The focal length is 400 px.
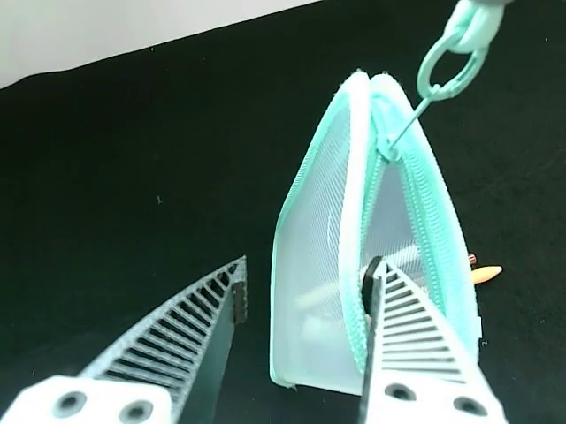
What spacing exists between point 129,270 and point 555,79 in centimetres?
44.6

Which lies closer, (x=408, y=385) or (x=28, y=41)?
(x=408, y=385)

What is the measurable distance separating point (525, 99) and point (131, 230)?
0.389 meters

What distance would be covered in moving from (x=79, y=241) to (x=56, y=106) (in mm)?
139

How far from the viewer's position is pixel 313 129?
374 mm

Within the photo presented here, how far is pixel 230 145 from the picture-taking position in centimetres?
36.6

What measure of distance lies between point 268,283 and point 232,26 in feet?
0.879

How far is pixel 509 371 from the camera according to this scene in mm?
302

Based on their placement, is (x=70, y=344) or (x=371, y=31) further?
(x=371, y=31)

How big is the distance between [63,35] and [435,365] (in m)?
0.457

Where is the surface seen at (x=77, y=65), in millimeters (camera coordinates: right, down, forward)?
(-192, -138, 395)

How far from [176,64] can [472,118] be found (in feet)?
0.952

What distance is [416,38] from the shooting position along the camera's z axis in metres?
0.417

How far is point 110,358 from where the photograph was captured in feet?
0.284

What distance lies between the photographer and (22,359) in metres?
0.296

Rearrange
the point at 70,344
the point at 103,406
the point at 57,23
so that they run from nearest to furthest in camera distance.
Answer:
the point at 103,406, the point at 70,344, the point at 57,23

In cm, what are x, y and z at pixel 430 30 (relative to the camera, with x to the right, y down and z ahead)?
(16.3, -18.4, 42.1)

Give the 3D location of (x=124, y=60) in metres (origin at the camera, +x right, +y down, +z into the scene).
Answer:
(-0.147, -0.144, 0.398)

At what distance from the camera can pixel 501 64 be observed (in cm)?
40.9

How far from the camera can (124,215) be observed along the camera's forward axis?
1.116ft

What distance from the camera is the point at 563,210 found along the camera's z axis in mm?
352

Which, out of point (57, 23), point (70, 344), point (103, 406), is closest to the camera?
point (103, 406)

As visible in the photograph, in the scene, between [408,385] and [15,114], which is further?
[15,114]
